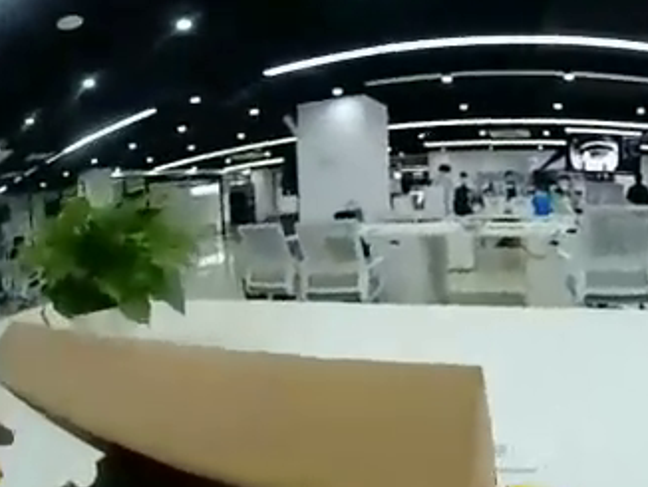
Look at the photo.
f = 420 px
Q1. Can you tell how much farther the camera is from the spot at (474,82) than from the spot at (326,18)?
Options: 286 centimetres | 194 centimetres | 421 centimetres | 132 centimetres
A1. 194 centimetres

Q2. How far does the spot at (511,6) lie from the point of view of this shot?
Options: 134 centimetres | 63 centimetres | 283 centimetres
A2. 283 centimetres

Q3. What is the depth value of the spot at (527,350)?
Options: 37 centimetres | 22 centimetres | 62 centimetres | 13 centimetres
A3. 62 centimetres

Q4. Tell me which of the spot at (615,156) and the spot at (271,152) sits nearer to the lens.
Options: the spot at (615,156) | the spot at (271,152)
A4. the spot at (615,156)

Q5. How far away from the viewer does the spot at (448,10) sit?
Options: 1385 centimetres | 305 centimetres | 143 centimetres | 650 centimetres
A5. 305 centimetres

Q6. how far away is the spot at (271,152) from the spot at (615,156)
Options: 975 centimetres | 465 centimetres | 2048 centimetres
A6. 465 centimetres

